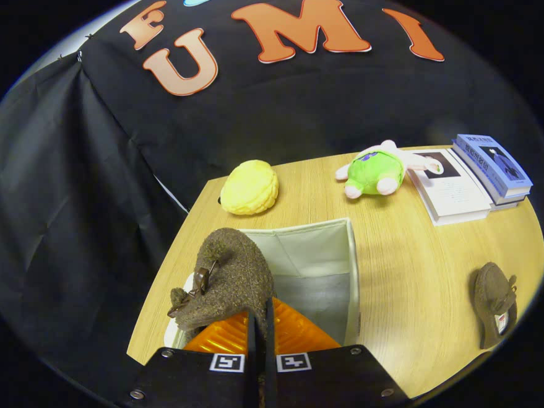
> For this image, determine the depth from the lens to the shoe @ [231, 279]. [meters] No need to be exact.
0.13 meters
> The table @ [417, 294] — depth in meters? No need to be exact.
0.24 meters
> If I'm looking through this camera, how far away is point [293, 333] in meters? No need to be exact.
0.09 meters
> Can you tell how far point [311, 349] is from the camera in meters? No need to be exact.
0.07 meters
